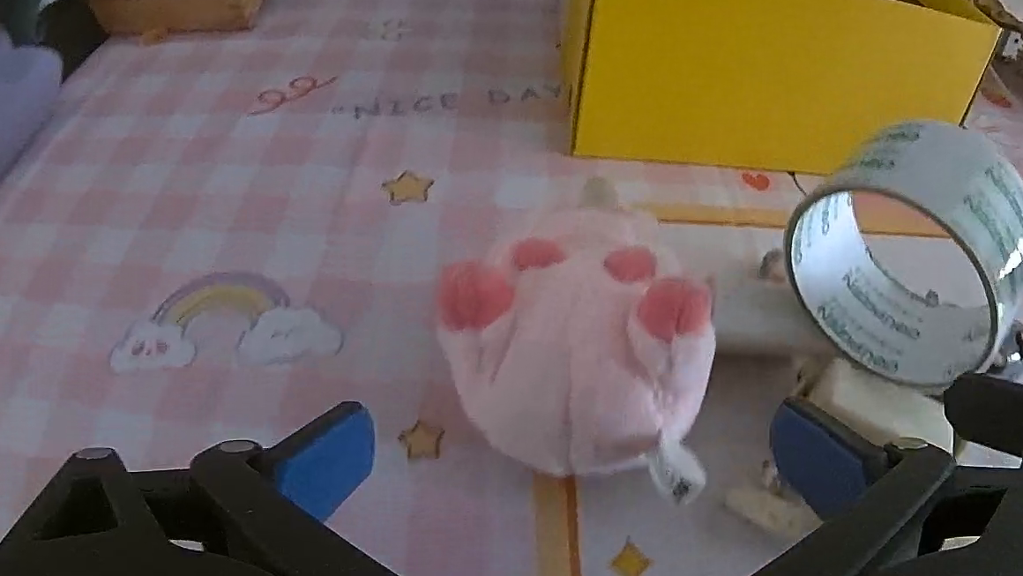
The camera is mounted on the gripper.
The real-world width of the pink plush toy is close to 3.2 inches.
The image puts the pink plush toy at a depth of 7.2 inches.
